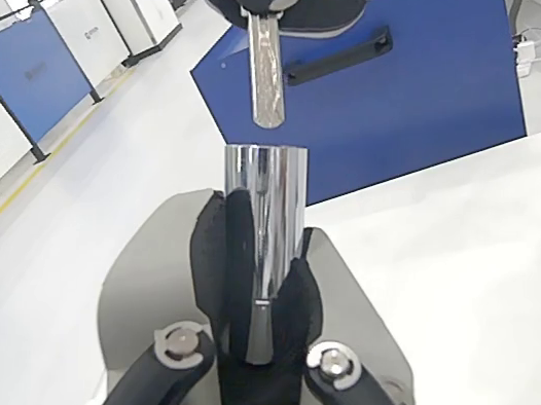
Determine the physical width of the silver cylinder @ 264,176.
~1.6 cm
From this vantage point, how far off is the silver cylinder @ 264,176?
~11.7 cm
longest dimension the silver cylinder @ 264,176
~5.0 cm
